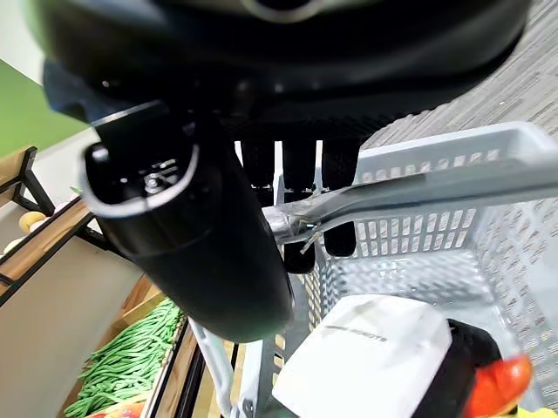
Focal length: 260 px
[request] What distance separates point <403, 237> from the camera? Round it.
[reply] 38 cm
[request] What distance separates point <411, 235> from the camera? Round it.
[reply] 36 cm
[request] What distance separates point <499, 240> from the camera? Round it.
[reply] 30 cm
[request] What distance separates point <316, 222> from the camera? Round it.
[reply] 10 cm
[request] What distance separates point <518, 207> from the camera? Round it.
[reply] 27 cm
[request] What distance separates point <338, 214> from the camera? Round it.
[reply] 10 cm
[request] Checking: how far is point <137, 256> from my camera right now? Round it.
[reply] 6 cm
[request] Between point <411, 235> and point <518, 207>, how far is it? Round it.
[reply] 12 cm
